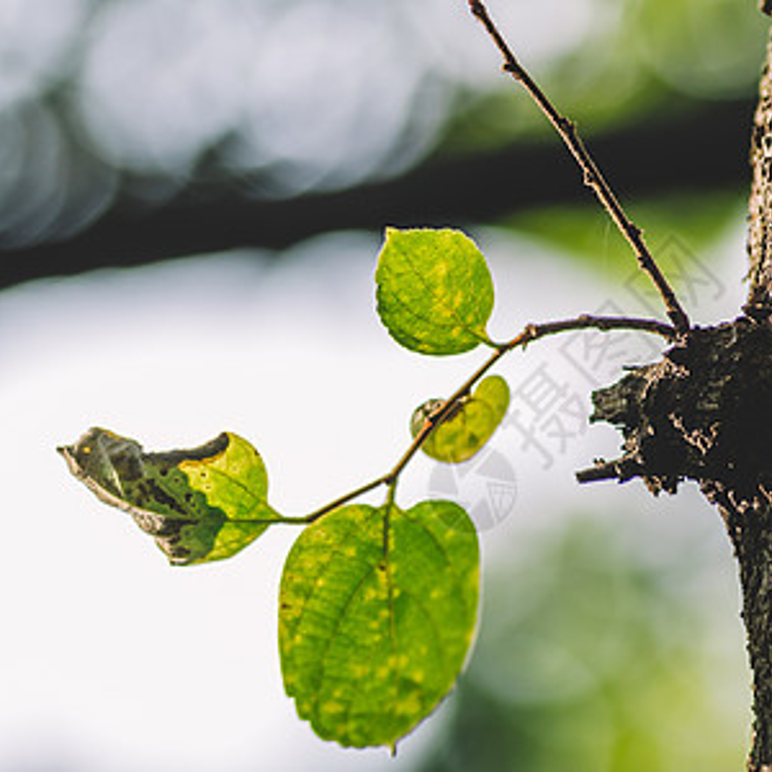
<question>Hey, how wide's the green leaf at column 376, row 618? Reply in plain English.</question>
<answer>Something like 5 centimetres.</answer>
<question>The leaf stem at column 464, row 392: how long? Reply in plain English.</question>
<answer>close to 11 centimetres</answer>
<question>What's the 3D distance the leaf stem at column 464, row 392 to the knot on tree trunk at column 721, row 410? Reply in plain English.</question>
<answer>The distance is about 8 centimetres.</answer>
